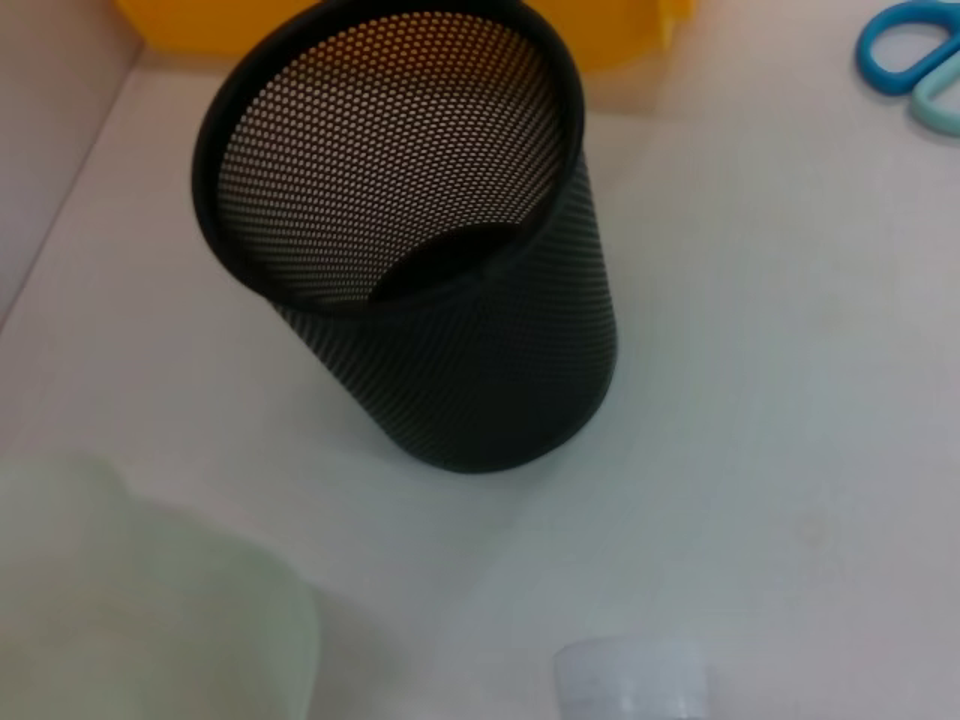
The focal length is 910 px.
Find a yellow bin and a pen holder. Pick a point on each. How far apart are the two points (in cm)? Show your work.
Yellow bin: at (605, 33), depth ≈ 27.3 cm
Pen holder: at (392, 183), depth ≈ 25.4 cm
Difference across the image ≈ 7.8 cm
Depth difference = 27.3 − 25.4 = 1.9 cm
Straight-line distance = √(difference across the image² + depth difference²) = √(7.8² + 1.9²) = 8.0 cm
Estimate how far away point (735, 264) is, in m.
0.269
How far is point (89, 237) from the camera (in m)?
0.332
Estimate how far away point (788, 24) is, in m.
0.300
